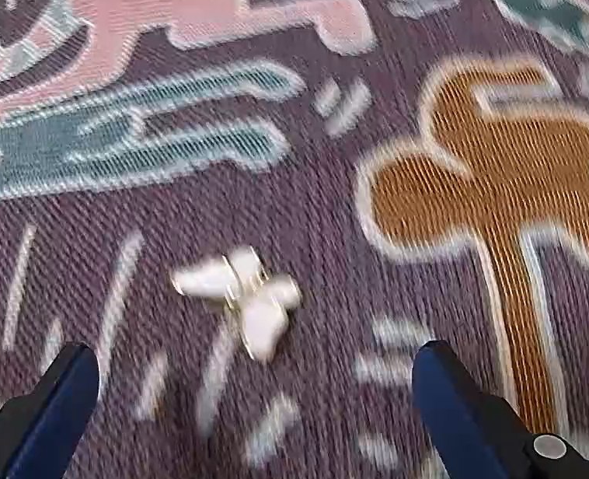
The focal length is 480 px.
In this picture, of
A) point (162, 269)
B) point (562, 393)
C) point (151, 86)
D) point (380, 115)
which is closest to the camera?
point (562, 393)

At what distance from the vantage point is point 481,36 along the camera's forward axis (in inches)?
8.63

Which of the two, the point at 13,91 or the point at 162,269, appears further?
the point at 13,91

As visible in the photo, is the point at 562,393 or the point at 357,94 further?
the point at 357,94

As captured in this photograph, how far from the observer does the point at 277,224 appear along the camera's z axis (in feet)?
0.56

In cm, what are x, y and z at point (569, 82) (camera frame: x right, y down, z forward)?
(13.8, -7.5, 20.0)

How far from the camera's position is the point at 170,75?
0.720 feet

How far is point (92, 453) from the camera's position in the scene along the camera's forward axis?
12.9 cm

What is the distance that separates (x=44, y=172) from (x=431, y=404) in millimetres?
182

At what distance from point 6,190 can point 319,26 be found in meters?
0.18

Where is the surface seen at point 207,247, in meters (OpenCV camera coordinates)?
(-0.030, 0.003, 0.166)

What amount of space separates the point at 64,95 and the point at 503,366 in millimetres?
234

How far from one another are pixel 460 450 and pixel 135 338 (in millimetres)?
108

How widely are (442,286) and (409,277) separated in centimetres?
1.1

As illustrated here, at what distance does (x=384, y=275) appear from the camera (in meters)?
0.16

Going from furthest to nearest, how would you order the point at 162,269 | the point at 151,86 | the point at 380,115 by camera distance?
the point at 151,86 → the point at 380,115 → the point at 162,269

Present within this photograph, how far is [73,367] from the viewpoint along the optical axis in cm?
10.0

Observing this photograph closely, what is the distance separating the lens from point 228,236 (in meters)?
0.17

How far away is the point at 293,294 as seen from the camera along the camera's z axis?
15.5 cm

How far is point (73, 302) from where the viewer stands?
0.16 m

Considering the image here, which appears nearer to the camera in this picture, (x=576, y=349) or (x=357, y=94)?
(x=576, y=349)

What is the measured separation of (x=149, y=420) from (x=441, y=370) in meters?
0.09

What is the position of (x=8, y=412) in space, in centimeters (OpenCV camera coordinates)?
(-5.6, 3.6, 7.9)
